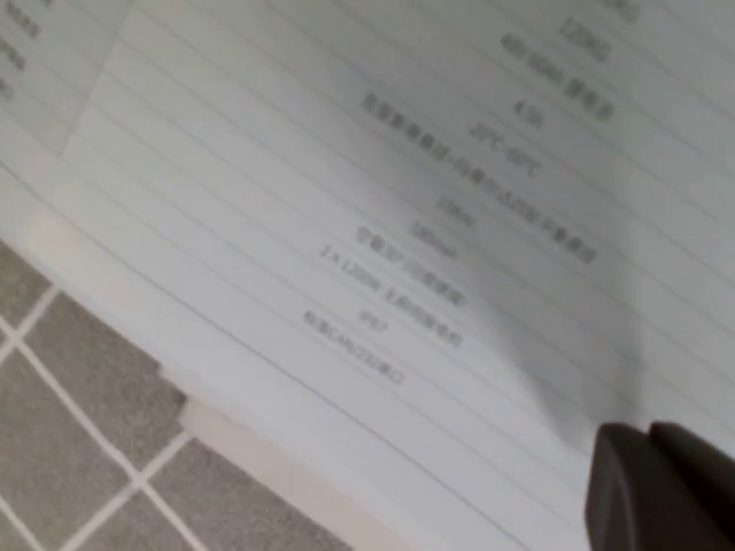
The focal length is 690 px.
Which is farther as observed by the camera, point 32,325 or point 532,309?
point 32,325

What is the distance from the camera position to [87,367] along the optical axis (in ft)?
0.583

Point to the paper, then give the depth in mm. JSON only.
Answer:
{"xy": [345, 173], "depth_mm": 126}

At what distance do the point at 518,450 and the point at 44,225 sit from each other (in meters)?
0.105

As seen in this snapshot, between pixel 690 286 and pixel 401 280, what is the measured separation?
1.92 inches

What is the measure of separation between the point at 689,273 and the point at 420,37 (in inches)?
2.34

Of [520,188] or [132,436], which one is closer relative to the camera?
[520,188]

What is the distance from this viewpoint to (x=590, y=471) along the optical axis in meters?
0.119

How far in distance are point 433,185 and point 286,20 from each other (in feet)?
0.126

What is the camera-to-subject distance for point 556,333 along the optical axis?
0.406ft

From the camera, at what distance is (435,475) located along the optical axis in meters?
0.137

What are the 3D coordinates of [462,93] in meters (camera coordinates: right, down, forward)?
(0.016, -0.033, 0.118)

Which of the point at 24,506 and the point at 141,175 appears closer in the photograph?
the point at 141,175

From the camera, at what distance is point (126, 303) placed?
0.144 meters

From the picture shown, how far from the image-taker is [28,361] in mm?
183

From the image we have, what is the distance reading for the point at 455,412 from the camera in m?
0.132

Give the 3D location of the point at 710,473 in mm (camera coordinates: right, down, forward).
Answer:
(47, 25, 97)

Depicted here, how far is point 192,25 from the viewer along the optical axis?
126mm
